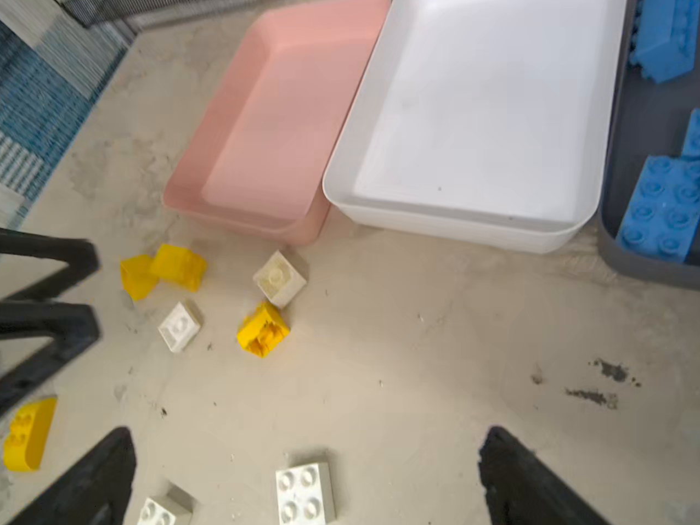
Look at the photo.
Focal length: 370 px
Question: Which direction, right or left, is a sideways-moving arm going if it passes over the blue brick located at (666, 205) before the yellow brick located at (264, 328)?
Answer: left

Question: Which way should a virtual pan shift the view, left or right, so that the blue lego located at (670, 6) drifts toward the centre?
Answer: right

Question: Rotate this picture by 180°. Which side is the yellow brick located at (264, 328) on relative to the blue lego located at (670, 6), left or right?
Answer: right

Question: From the camera's view, if the gripper moved a little leftward, would the space between it and the blue brick located at (666, 205) get smaller or larger?
Answer: larger

